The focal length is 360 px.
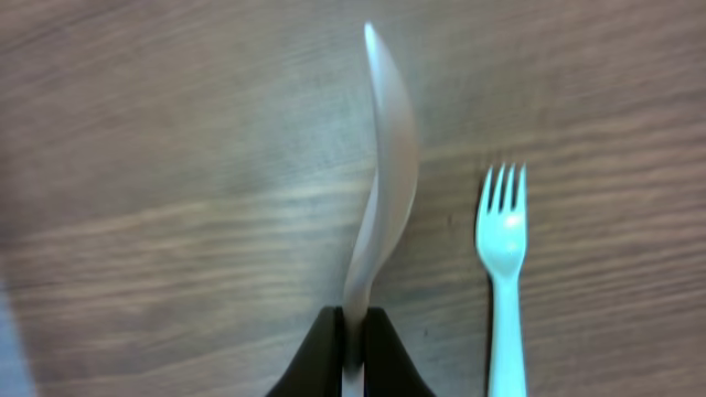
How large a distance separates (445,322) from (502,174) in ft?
0.276

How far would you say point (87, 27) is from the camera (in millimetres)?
189

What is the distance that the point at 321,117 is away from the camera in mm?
186

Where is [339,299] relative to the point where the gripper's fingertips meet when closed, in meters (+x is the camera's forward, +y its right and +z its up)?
(0.101, -0.006, -0.021)

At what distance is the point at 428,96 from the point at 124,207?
176 millimetres

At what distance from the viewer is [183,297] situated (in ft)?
0.660

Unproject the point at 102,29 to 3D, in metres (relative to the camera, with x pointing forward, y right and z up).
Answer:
(0.188, -0.132, 0.089)

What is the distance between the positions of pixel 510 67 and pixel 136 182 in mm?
206

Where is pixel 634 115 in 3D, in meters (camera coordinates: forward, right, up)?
(0.176, 0.141, 0.041)

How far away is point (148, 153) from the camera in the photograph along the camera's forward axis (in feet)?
0.636

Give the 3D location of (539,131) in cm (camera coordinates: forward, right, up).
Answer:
(18.0, 9.6, 3.3)

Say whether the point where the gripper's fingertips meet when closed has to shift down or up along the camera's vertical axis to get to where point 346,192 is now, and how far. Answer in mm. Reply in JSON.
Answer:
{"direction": "up", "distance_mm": 37}

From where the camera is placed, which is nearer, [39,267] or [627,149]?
[627,149]

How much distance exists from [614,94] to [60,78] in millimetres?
290

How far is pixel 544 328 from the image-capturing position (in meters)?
0.190

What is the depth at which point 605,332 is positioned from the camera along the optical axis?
0.616 feet

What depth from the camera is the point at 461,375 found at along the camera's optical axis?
195 millimetres

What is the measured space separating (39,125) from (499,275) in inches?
10.27

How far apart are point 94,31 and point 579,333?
0.999 feet

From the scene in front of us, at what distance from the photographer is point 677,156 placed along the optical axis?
17.6cm

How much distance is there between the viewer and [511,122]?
0.180m

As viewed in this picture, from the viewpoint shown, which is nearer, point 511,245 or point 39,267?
point 511,245

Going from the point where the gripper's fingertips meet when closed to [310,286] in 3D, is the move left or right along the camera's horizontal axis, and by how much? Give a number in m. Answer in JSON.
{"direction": "left", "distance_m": 0.021}

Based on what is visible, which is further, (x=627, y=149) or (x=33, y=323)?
(x=33, y=323)

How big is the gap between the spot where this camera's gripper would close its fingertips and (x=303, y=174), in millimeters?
108
